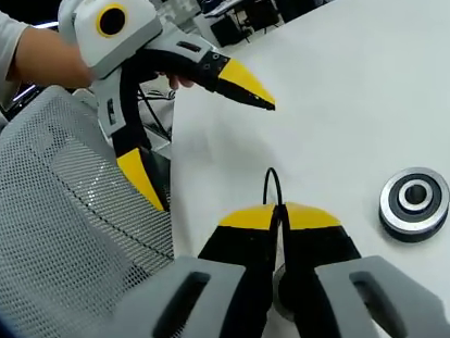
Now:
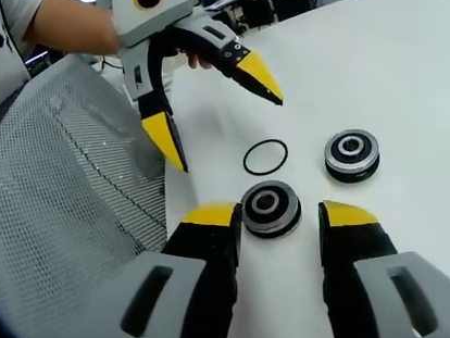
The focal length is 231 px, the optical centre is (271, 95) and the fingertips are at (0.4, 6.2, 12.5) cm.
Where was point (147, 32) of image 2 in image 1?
[117, 59]
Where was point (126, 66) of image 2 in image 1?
[99, 101]
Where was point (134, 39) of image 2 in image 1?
[105, 70]
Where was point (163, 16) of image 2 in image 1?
[132, 40]
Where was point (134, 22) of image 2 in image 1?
[101, 52]
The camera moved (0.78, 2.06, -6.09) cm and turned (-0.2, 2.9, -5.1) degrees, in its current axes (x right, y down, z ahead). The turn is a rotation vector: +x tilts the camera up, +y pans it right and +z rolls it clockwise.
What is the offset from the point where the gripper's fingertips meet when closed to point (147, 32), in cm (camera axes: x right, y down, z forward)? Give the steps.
Same point in image 1: (117, 59)
Lens distortion: large, but it mostly cancels out here
Corrected for the turn = (117, 59) rotated by (0.2, -2.9, 5.1) degrees = (103, 42)
Parallax in x = 103 - 147 = -44 px
Pixels from centre = 103 - 271 = -168 px
Depth = (focal length · move right - pixels from centre · move ahead) / parallax = (231 · 0.78 - (-168) · (-6.09)) / (-44) = (180.18 - 1023.12) / (-44) = -842.94 / (-44) = 19.2 cm
Right of the camera ≈ -11.9 cm
Down from the camera ≈ -6.0 cm
From the fingertips = (right, down, depth) - fingertips = (-11.9, -6.0, 19.2) - (0.4, 6.2, 12.5) = (-12.3, -12.2, 6.7) cm
Between the fingers? no
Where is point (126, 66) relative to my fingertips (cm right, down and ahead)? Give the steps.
Same point in image 1: (99, 101)
Lens distortion: too large to triangulate
Estimated depth ≈ 18.0 cm
Right of the camera ≈ -13.2 cm
Down from the camera ≈ -2.6 cm
From the fingertips = (right, down, depth) - fingertips = (-13.2, -2.6, 18.0) - (0.4, 6.2, 12.5) = (-13.6, -8.8, 5.5) cm
Between the fingers? no
